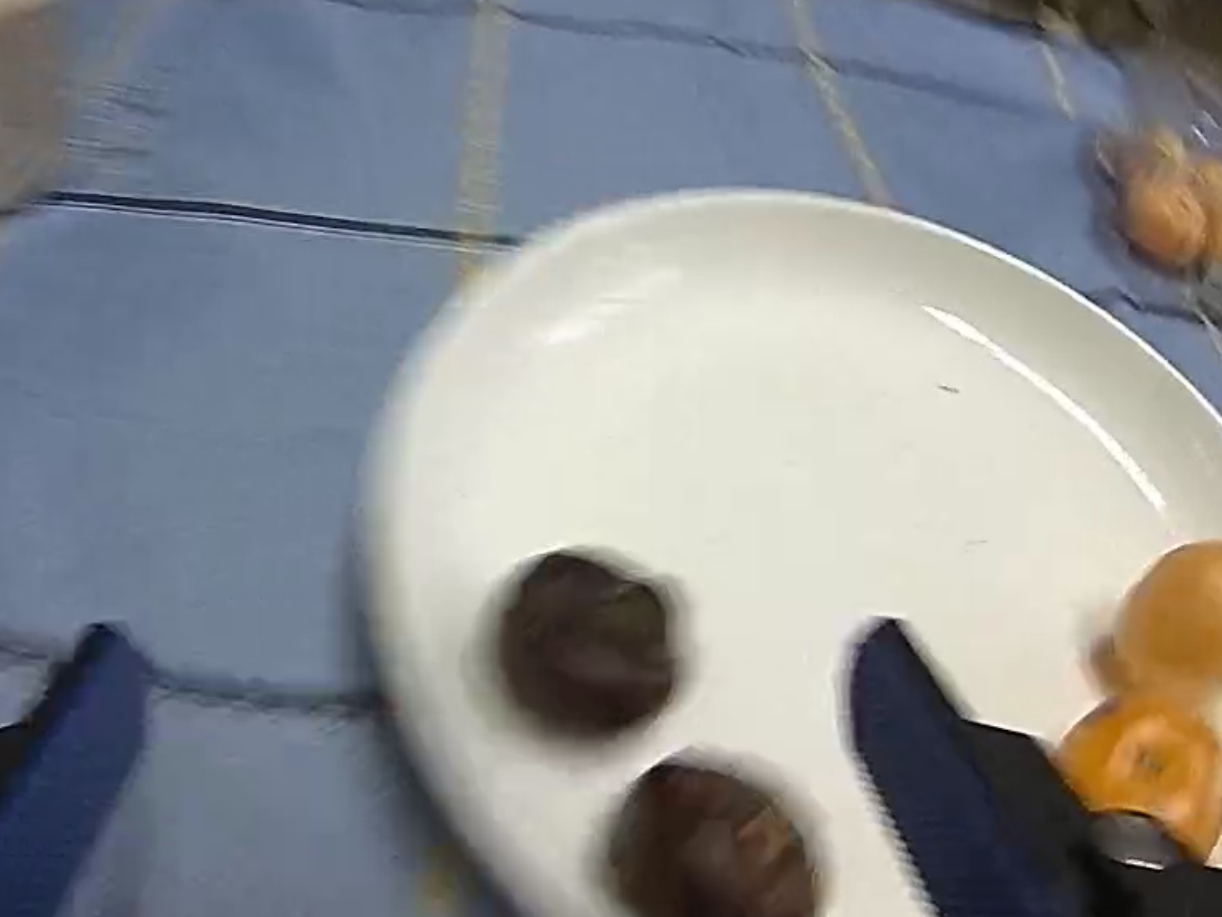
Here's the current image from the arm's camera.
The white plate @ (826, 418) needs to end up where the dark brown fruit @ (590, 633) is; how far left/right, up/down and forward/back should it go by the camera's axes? left: 7.6 centimetres, down: 3.6 centimetres, back: 9.0 centimetres
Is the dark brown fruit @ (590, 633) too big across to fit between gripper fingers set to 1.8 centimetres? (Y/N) Y
